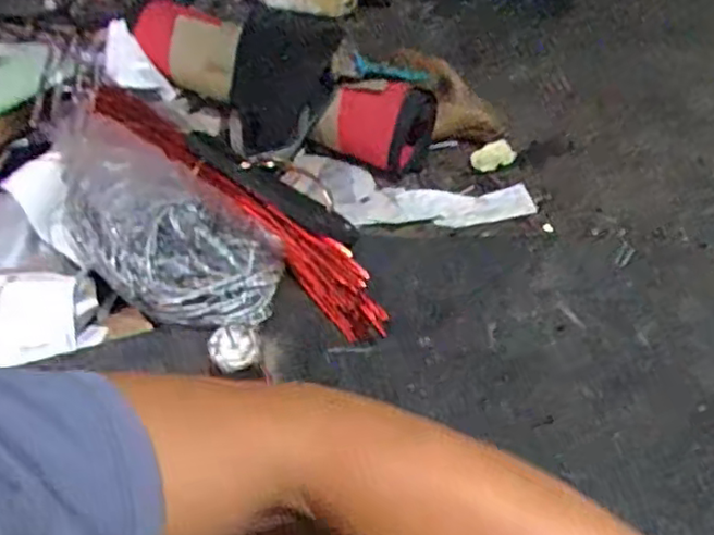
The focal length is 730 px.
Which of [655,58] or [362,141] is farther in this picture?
[655,58]

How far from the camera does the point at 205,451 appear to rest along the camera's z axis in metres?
0.291

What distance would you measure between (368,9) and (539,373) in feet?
2.833

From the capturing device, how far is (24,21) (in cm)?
141.7

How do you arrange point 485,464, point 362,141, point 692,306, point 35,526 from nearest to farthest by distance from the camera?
1. point 35,526
2. point 485,464
3. point 692,306
4. point 362,141

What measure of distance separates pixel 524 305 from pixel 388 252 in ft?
0.681

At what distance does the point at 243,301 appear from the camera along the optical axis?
0.899 m

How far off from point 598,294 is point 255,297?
485 millimetres

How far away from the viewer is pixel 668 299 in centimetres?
102.3

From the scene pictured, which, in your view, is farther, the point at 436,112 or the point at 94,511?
the point at 436,112

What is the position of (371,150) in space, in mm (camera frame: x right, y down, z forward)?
(24, -186, 1160)

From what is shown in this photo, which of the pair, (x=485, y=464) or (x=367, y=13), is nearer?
(x=485, y=464)

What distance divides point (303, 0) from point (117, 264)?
0.763m

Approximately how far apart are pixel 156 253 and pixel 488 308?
0.450 metres

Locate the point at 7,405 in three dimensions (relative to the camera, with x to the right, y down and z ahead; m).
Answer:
(-0.115, 0.045, 0.247)

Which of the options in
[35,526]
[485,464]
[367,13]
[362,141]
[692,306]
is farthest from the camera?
[367,13]

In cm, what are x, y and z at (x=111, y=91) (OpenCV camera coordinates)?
(-39.0, -28.0, 118.3)

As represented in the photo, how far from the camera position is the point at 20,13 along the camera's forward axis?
1.471 metres

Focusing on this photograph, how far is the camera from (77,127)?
1060mm

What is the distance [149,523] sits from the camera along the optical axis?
0.853 ft

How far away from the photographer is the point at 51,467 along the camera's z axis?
0.803ft

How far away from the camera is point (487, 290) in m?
1.042

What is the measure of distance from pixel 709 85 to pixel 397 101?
2.443ft
